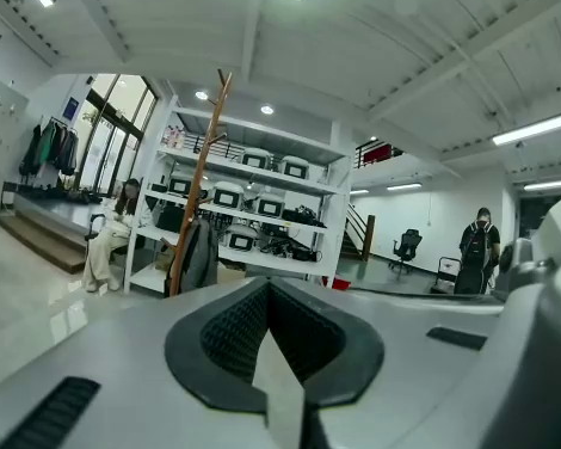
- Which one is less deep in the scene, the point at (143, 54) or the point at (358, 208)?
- The point at (143, 54).
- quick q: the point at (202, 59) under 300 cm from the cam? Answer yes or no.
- Yes.
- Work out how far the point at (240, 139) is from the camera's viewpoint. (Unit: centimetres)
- ~186 cm.
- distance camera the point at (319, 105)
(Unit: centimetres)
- ~212 cm.
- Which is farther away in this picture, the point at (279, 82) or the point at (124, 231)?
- The point at (279, 82).
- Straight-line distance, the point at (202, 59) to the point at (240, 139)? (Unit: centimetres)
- ~130 cm.
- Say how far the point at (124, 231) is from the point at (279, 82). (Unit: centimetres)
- ~252 cm.
